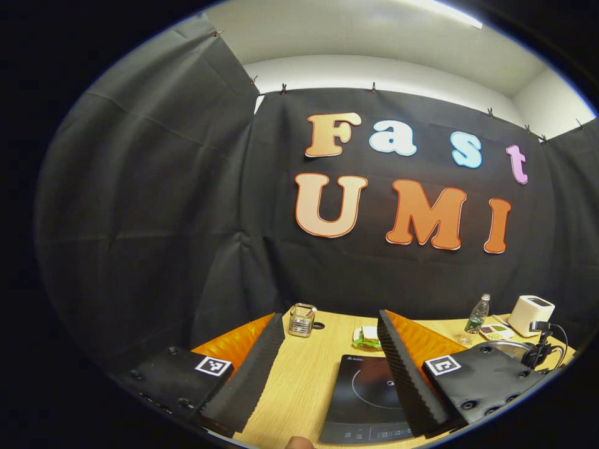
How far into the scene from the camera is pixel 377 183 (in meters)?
0.79

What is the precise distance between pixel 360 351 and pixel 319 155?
91.4 centimetres

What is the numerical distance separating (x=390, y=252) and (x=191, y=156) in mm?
892

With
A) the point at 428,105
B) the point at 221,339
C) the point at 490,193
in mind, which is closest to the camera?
the point at 221,339

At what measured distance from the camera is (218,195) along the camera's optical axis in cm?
80.3

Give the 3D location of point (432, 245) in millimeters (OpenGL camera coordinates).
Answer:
(552, -100, -699)

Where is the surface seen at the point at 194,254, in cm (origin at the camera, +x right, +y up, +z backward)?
(-40.6, -12.4, -68.1)

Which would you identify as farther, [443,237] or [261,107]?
[261,107]

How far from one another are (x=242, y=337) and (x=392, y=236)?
0.77 m

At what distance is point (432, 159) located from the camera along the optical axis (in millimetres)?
710

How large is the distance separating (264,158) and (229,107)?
0.36m

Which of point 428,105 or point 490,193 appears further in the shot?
point 428,105

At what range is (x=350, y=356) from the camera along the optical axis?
1.224ft

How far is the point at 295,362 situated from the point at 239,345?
462 millimetres

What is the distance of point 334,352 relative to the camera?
18.32 inches

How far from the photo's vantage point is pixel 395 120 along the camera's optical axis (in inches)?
30.86

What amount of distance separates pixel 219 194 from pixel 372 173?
2.212 ft

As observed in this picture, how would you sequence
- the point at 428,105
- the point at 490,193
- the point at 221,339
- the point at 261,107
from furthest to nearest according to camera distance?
the point at 261,107, the point at 428,105, the point at 490,193, the point at 221,339

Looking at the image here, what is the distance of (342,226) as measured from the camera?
827 millimetres

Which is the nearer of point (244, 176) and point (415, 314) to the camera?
point (415, 314)

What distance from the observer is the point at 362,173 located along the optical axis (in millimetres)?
816

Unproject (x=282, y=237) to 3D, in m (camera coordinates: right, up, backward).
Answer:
(-0.078, -0.067, -0.919)

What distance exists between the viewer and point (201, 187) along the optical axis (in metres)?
0.69
